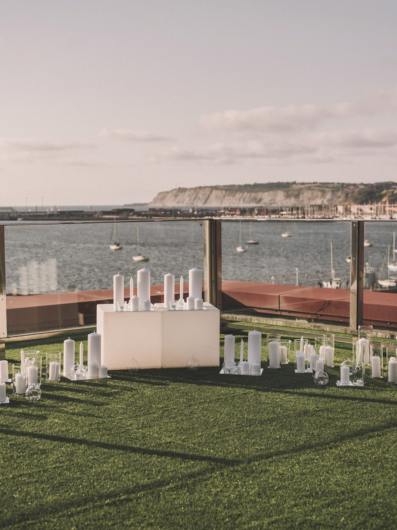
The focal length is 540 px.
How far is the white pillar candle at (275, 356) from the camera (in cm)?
495.3
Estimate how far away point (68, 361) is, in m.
4.598
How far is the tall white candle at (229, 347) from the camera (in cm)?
484.8
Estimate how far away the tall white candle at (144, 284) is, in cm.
497.3
